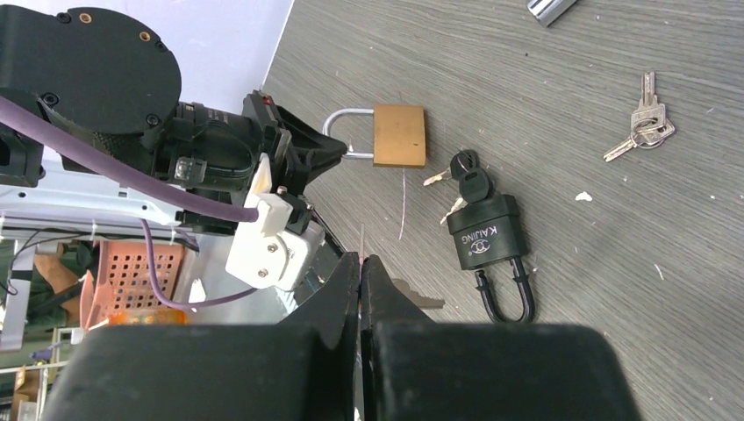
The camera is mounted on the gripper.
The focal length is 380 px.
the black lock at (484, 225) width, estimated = 5.2 cm
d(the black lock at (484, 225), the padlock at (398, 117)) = 14.2 cm
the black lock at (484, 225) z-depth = 29.1 cm
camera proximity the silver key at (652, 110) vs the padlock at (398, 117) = the silver key
